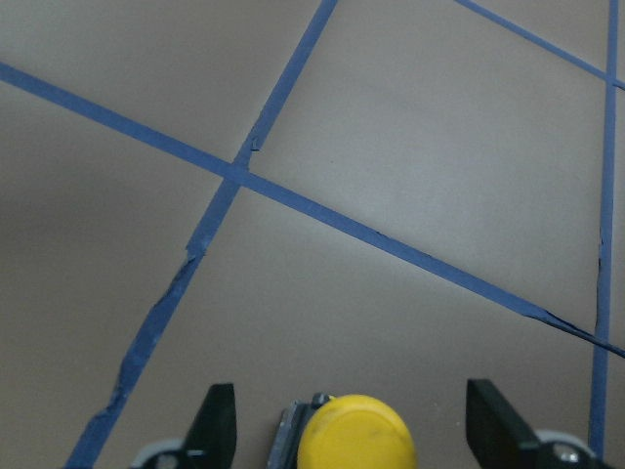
**Question:** Could you figure out which of point column 229, row 151 and point column 291, row 401 is farther away?
A. point column 291, row 401
B. point column 229, row 151
**Answer:** B. point column 229, row 151

**Question:** How much is the distance from point column 355, row 324 to point column 551, row 319?
A. 10.2 inches
B. 2.4 inches
C. 5.0 inches
D. 1.2 inches
**Answer:** C. 5.0 inches

**Question:** Which is the more faraway one, point column 551, row 319 or point column 367, row 40?
A. point column 367, row 40
B. point column 551, row 319
**Answer:** A. point column 367, row 40

**Question:** What's the 3D distance point column 229, row 151 to point column 538, row 367?
A. 4.9 inches
B. 2.8 inches
C. 8.5 inches
D. 1.6 inches
**Answer:** C. 8.5 inches

**Question:** What is the distance between the camera and point column 429, row 174?
A. 16.7 inches
B. 11.5 inches
**Answer:** B. 11.5 inches

**Question:** Judging from the image, how far is point column 367, row 40 from point column 291, row 401?
A. 9.8 inches
B. 4.9 inches
C. 19.7 inches
D. 39.7 inches
**Answer:** A. 9.8 inches

